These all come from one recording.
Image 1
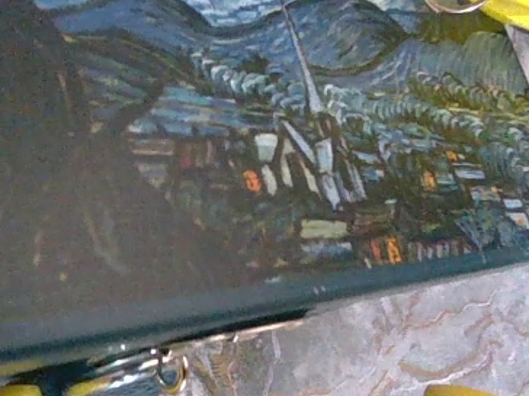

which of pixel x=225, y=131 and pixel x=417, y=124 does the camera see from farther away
Pixel x=417, y=124.
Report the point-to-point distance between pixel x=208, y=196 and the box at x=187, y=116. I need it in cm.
Roughly 0.9 cm.
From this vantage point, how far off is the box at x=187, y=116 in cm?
Roughly 6.1 cm.
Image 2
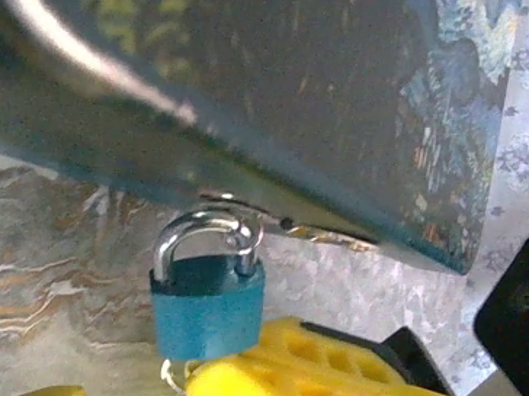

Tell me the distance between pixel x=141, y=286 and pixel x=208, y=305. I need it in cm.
Roughly 4.0 cm.
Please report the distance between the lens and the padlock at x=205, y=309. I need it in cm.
Roughly 12.0 cm.
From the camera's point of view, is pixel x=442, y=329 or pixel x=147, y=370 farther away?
Pixel x=442, y=329.
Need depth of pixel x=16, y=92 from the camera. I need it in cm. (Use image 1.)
Roughly 5.0 cm.
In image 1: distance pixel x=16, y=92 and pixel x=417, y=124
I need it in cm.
Roughly 6.4 cm.
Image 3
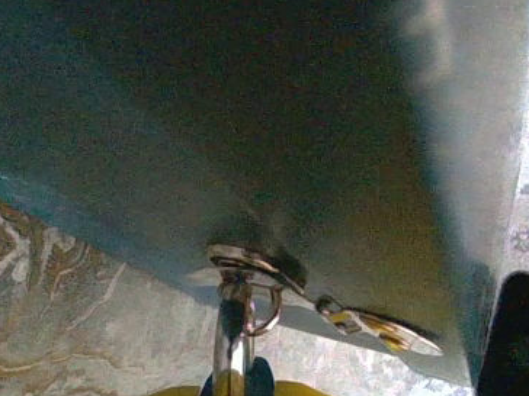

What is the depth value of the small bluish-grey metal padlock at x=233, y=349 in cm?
Roughly 8.3 cm.
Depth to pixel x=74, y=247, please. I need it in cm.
Roughly 11.2 cm.
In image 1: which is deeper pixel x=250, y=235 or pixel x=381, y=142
Pixel x=381, y=142.
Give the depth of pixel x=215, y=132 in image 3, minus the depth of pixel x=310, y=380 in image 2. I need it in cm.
-8.7 cm.
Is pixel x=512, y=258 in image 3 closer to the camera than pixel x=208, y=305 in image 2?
No.
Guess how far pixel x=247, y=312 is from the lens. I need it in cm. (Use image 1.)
Roughly 6.3 cm.
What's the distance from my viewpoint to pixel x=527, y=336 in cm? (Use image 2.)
Roughly 17.0 cm.
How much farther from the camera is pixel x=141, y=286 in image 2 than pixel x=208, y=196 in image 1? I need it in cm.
9.4 cm.
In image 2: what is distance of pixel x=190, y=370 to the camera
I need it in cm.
Roughly 14.4 cm.
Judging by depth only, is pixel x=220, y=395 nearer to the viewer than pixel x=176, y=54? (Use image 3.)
No.
